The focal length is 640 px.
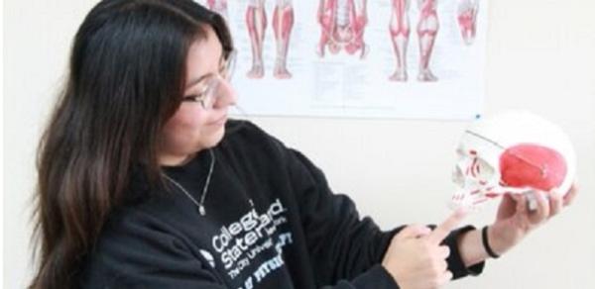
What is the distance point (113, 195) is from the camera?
74cm

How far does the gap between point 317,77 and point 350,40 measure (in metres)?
0.08

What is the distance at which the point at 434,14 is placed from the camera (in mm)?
1006

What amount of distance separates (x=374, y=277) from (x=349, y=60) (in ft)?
1.28

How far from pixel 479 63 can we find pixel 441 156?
0.16 metres

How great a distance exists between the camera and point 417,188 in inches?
41.6

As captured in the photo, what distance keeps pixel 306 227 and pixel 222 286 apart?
8.9 inches

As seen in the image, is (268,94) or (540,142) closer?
(540,142)

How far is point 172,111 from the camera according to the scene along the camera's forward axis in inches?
28.5

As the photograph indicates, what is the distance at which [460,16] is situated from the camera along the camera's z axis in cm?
100

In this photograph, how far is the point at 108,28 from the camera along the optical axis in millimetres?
716

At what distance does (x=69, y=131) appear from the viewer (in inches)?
29.6

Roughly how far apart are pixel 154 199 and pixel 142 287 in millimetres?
110

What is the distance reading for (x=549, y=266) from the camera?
1.06m

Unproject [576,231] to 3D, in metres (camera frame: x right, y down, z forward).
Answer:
(0.46, 0.14, 1.05)

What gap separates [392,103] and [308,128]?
0.46 feet

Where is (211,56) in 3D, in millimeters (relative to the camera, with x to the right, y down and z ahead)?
(-99, -102, 744)

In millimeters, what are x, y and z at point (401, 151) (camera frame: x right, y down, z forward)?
(169, 12, 1048)

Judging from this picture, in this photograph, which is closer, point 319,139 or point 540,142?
point 540,142

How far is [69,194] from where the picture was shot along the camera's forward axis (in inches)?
29.0
